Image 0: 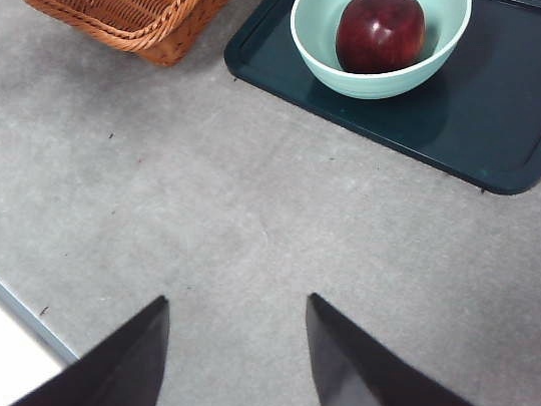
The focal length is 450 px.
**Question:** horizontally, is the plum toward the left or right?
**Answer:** Right

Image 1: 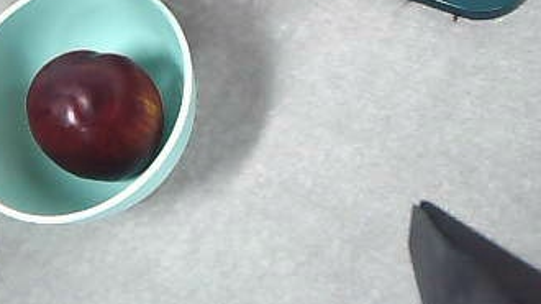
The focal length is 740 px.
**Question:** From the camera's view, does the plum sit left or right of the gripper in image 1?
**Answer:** Left

